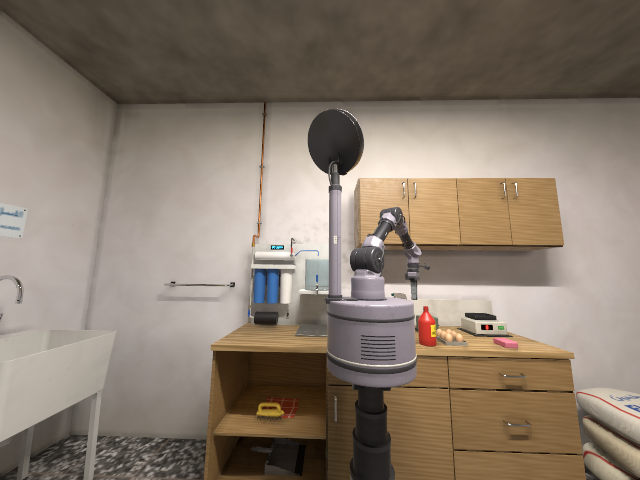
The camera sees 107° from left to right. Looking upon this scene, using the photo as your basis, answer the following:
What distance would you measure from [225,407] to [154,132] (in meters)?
2.328

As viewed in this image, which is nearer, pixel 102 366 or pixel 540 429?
pixel 540 429

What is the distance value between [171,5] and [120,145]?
4.337 ft

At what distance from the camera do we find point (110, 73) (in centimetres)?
186.8

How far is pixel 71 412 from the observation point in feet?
6.001

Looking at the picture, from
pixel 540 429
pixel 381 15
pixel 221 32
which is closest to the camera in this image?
pixel 540 429

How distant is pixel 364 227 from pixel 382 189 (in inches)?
12.21

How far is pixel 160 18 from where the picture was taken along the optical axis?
1.458 m

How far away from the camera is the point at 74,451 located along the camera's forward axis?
1.644m

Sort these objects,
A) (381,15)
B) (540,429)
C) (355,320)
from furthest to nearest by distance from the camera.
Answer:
(381,15)
(540,429)
(355,320)

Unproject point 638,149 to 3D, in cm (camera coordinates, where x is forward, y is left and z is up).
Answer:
(198.8, -268.8, 76.4)

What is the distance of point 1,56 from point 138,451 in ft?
8.801

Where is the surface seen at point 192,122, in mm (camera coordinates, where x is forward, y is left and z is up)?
(2160, 1169, 1077)

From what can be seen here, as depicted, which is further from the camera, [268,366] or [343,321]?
[268,366]

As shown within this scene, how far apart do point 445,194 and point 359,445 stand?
1547 millimetres

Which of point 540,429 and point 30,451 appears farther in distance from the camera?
point 30,451

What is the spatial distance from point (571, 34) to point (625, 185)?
1.327 metres

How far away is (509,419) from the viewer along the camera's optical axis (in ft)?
3.897

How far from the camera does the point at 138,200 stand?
2.068 m

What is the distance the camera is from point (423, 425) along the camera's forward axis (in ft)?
3.925

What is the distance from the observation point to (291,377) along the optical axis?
1809 millimetres

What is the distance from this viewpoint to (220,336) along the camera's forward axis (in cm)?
188.1

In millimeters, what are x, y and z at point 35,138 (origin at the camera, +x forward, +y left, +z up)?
(1592, 1923, 686)
